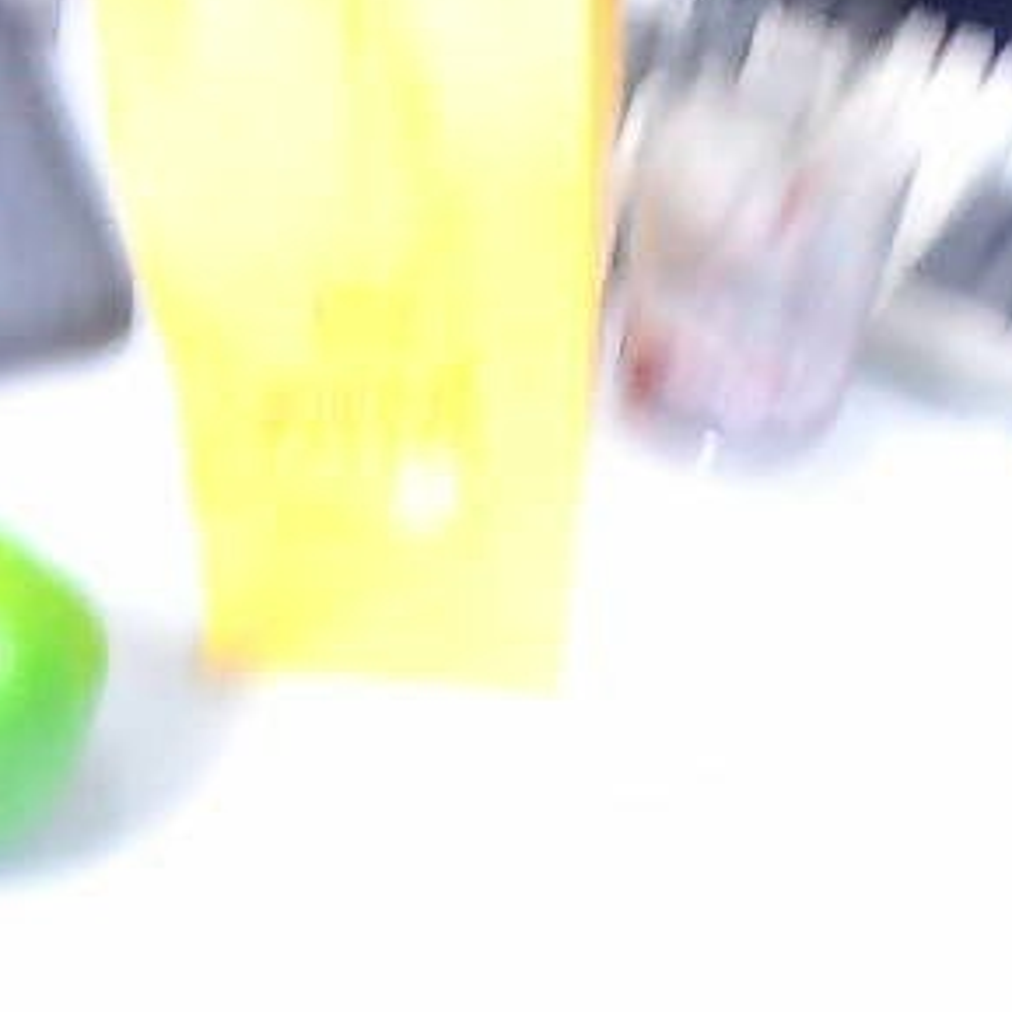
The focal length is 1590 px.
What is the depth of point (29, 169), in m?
0.518
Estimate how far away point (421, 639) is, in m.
0.390
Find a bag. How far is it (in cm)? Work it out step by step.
Pixel: (355, 166)
Edges: (124, 218), (597, 218)
Apparent size = 597 - 124 = 473 px
Physical size ≈ 9.2 cm
Distance = focal length · physical size / apparent size = 1590 · 9.2 / 473 = 30.9 cm
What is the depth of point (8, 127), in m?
0.534
